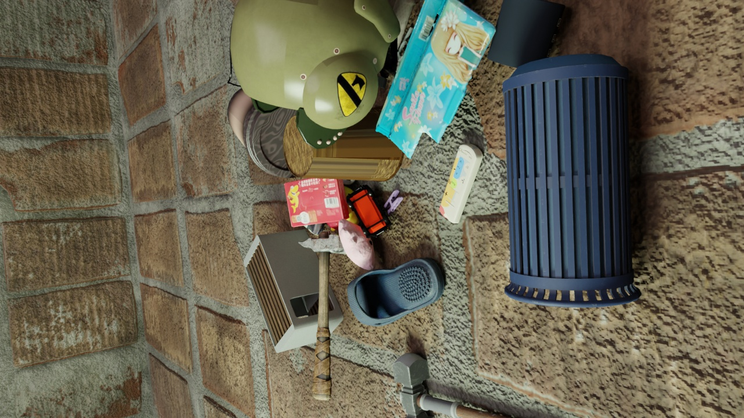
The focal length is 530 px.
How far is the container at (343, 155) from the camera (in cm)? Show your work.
Endpoints: (283, 153), (403, 154)
Real size: about 20.1 cm
Apparent size = sqrt((403 - 283)^2 + (154 - 153)^2) = 120 px
Distance from the camera = focal length * real size / apparent size = 530 * 20.1 / 120 = 88.8 cm
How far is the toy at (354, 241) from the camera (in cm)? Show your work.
Endpoints: (338, 221), (373, 268)
Real size: about 10.4 cm
Apparent size = sqrt((373 - 338)^2 + (268 - 221)^2) = 59 px
Distance from the camera = focal length * real size / apparent size = 530 * 10.4 / 59 = 93.4 cm
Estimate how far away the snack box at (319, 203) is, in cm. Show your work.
Endpoints: (287, 203), (347, 203)
Real size: about 11.4 cm
Apparent size = 347 - 287 = 60 px
Distance from the camera = focal length * real size / apparent size = 530 * 11.4 / 60 = 100.7 cm
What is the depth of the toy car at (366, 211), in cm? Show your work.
Endpoints: (354, 190), (382, 232)
Real size: about 9.0 cm
Apparent size = sqrt((382 - 354)^2 + (232 - 190)^2) = 50 px
Distance from the camera = focal length * real size / apparent size = 530 * 9.0 / 50 = 95.4 cm
